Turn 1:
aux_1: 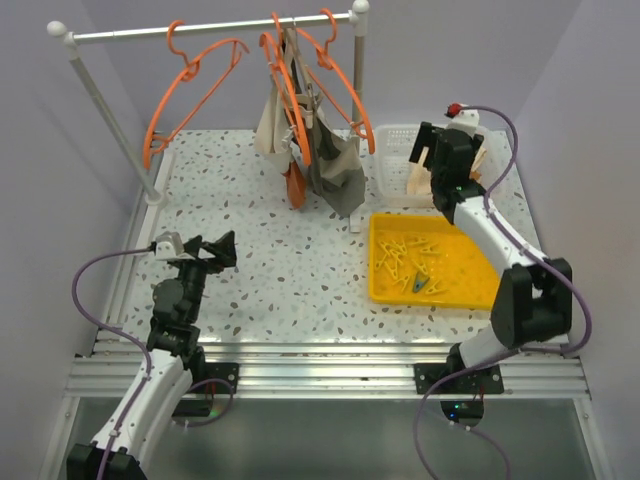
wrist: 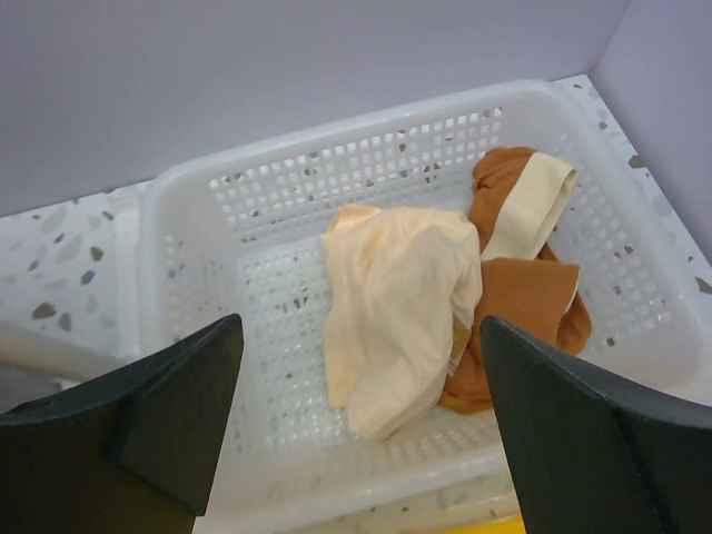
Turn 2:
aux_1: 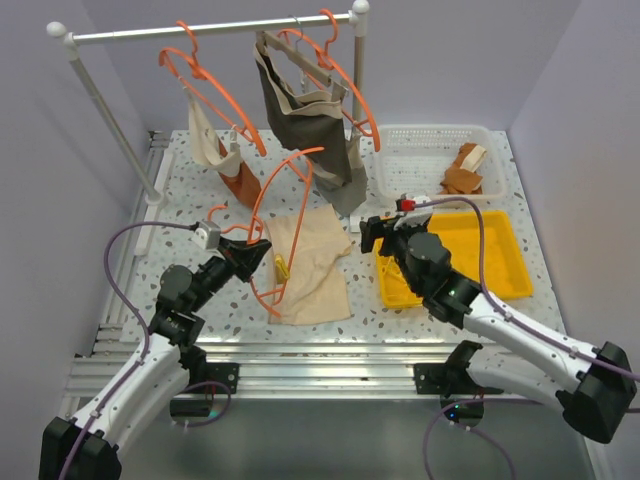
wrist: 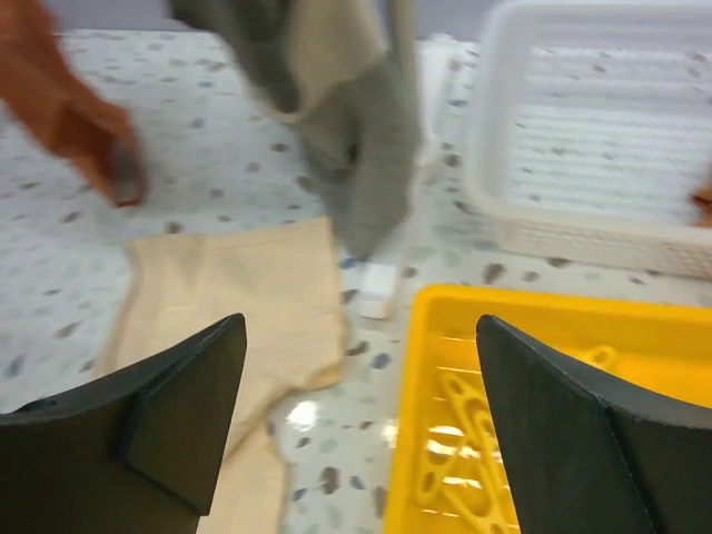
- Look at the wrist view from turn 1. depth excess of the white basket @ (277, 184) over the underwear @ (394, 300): 5.1 cm
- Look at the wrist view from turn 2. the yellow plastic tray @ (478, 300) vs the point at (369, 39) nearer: The point at (369, 39)
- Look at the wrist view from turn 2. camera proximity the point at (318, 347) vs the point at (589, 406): The point at (589, 406)
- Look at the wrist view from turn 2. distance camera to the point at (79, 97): 41.9 cm
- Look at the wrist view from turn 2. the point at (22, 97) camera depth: 31.4 cm
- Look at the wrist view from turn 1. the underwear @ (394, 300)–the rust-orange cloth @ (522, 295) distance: 9.5 cm
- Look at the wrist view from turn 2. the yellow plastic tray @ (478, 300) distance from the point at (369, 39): 18.5 cm
